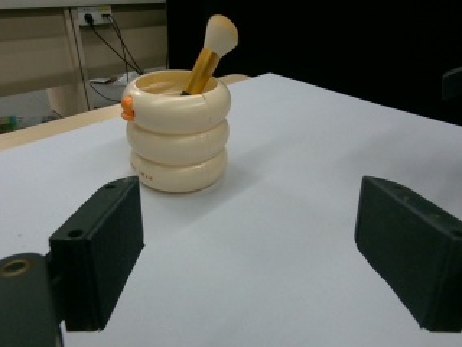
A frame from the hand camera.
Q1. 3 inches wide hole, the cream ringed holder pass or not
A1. Nope.

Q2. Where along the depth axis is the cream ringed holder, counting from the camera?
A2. Approximately 10.8 inches.

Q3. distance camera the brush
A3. Approximately 11.7 inches.

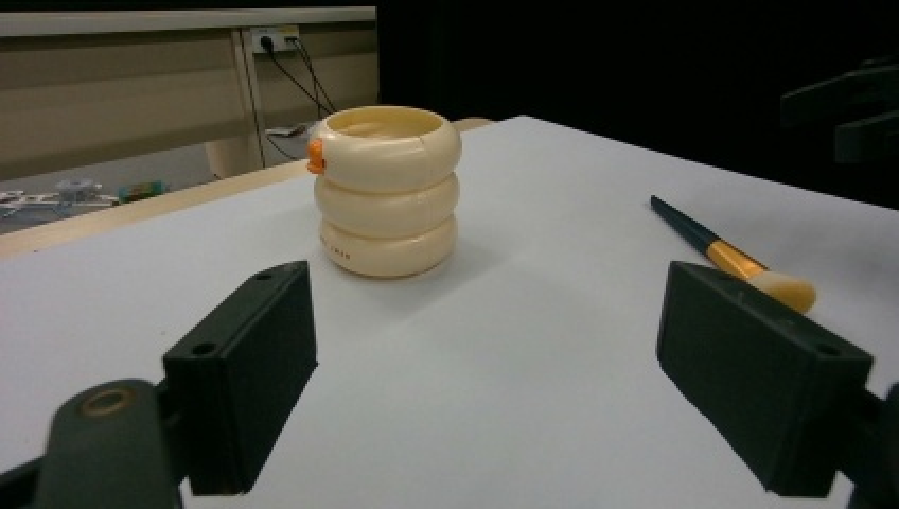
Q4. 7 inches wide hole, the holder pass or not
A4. Yep.

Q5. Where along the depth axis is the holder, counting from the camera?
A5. Approximately 11.3 inches.

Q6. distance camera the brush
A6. Approximately 13.4 inches.

